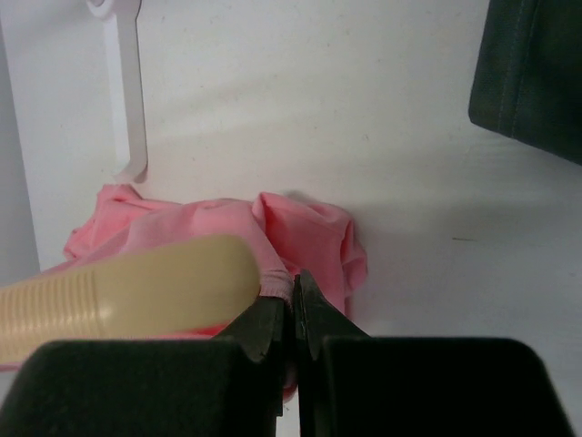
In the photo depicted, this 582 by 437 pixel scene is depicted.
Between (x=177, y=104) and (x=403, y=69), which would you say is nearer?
(x=403, y=69)

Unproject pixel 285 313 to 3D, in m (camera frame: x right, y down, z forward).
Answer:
(-0.002, 0.026, 0.101)

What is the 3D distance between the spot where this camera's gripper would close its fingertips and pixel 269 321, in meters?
0.059

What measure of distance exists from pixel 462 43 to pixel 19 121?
0.666 m

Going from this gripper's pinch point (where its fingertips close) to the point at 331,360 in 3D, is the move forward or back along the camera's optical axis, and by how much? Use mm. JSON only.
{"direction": "back", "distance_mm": 112}

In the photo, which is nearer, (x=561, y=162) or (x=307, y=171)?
(x=561, y=162)

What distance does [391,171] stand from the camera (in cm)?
21.9

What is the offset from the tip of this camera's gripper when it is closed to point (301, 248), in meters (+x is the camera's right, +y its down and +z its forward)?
(0.007, -0.007, 0.064)

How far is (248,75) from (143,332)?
0.698 feet

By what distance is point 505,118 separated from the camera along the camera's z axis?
17.3 centimetres

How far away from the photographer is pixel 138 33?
35.2cm

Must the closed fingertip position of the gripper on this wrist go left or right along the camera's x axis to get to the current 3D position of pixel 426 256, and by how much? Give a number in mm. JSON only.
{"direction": "right", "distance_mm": 82}

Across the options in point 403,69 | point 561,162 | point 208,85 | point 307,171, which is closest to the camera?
point 561,162

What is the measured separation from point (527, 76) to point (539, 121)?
0.022 m

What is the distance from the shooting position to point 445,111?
19.6 cm

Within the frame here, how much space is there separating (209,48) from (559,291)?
0.296 meters

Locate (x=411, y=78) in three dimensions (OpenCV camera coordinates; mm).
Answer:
(68, -82, 204)

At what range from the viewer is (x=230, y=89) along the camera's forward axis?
0.289 metres

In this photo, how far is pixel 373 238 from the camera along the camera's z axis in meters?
0.232

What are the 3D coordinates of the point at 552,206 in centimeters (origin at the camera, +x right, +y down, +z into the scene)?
(12.7, -0.8, 17.3)

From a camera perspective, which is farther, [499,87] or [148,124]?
[148,124]

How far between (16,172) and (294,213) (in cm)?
67.5

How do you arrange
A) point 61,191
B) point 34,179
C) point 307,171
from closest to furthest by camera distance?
point 307,171 → point 61,191 → point 34,179

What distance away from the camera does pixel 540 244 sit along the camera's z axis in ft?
0.583

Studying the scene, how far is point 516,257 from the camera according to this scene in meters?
0.185

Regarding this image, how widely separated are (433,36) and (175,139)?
23.9cm

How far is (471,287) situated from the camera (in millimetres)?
200
